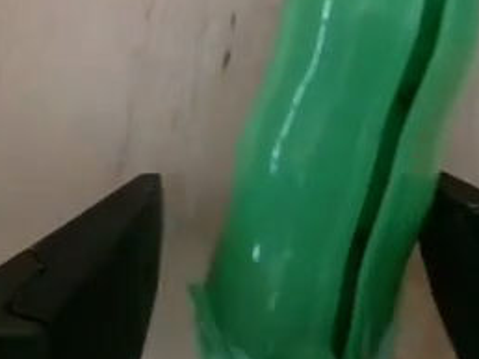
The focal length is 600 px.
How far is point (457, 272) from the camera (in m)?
0.078
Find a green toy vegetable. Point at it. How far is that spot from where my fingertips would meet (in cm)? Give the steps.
Where the fingertips would meet: at (276, 203), depth ≈ 11.0 cm
Green toy vegetable: at (353, 146), depth ≈ 7.7 cm
Forward = object depth - fingertip depth = 7.7 - 11.0 = -3.3 cm
Right of the fingertips ≈ 0.7 cm
Down from the fingertips ≈ -1.3 cm
Distance = sqrt(forward^2 + right^2 + down^2) = sqrt((-3.3)^2 + 0.7^2 + (-1.3)^2) = 3.6 cm
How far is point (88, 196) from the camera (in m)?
0.110
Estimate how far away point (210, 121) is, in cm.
11.0
